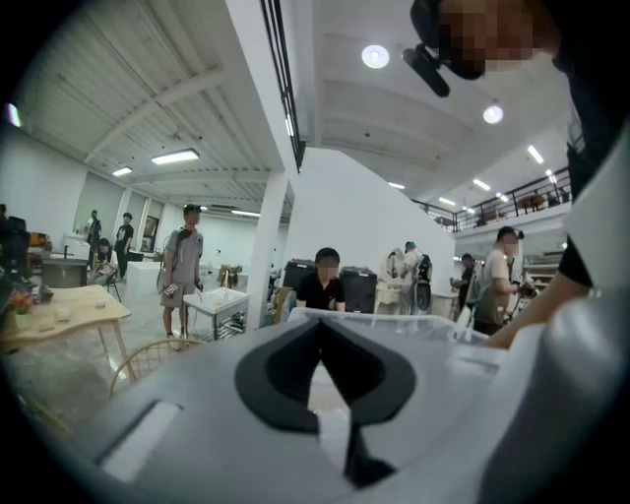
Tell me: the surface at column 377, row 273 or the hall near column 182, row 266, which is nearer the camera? The hall near column 182, row 266, it seems.
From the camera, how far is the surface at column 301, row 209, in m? It's 2.948 m away.
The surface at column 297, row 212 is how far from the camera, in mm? I'd say 2940 mm.
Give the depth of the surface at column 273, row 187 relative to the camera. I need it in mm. Somewhere near 2083 mm.
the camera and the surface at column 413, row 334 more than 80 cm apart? no
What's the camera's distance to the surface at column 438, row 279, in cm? It's roughly 293.4 cm from the lens.
